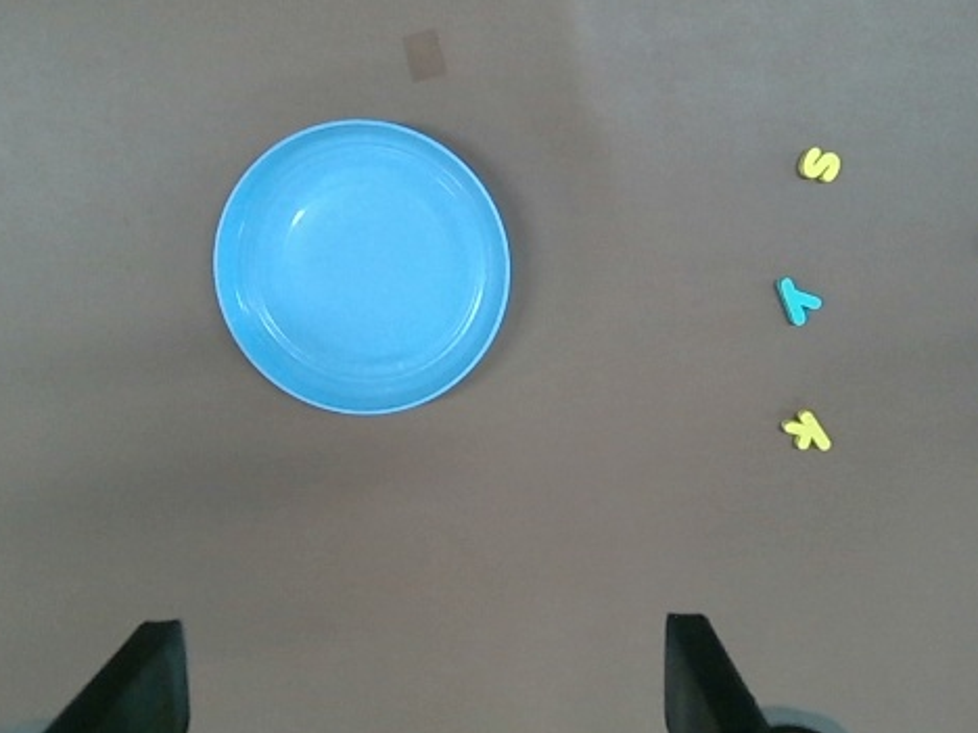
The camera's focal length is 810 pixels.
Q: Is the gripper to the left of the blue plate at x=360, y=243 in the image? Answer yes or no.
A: No
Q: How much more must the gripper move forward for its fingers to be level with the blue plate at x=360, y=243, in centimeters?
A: 40.0 cm
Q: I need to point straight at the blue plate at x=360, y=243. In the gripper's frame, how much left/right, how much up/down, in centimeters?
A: Left by 7.3 cm, up by 8.4 cm
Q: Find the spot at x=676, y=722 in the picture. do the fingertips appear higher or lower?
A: Higher
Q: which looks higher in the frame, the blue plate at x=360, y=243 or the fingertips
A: The blue plate at x=360, y=243
